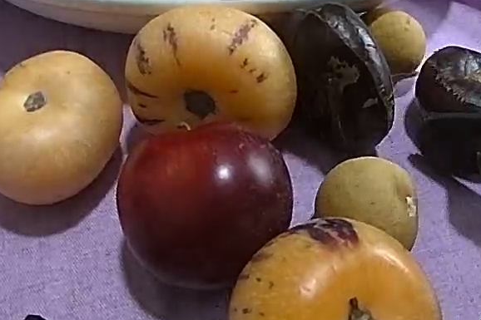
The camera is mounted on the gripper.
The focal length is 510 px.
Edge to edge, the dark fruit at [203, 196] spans 0.039 meters.
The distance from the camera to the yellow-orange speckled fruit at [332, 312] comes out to 0.088 meters.
